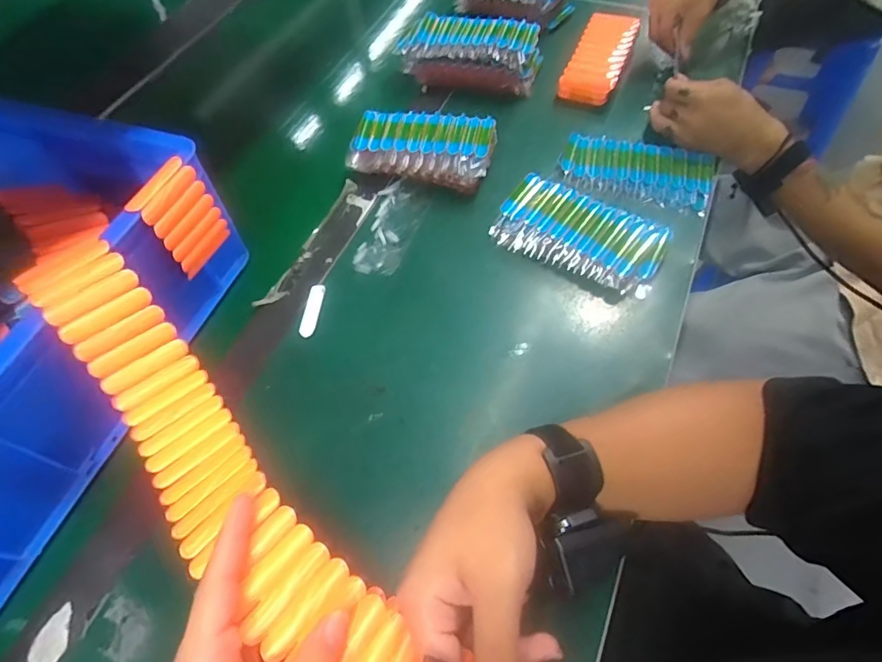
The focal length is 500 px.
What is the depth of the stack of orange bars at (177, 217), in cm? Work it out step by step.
Edge pixels: (149, 179), (217, 250)
Actual span: about 8.7 cm
Span in pixels = sqrt((217 - 149)^2 + (250 - 179)^2) = 98 px
Distance from the camera = focal length * actual span / span in pixels = 500 * 8.7 / 98 = 44.4 cm
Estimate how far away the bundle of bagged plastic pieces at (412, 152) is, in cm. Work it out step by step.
Edge pixels: (355, 132), (491, 158)
Actual span: about 16.1 cm
Span in pixels = sqrt((491 - 355)^2 + (158 - 132)^2) = 138 px
Distance from the camera = focal length * actual span / span in pixels = 500 * 16.1 / 138 = 58.3 cm
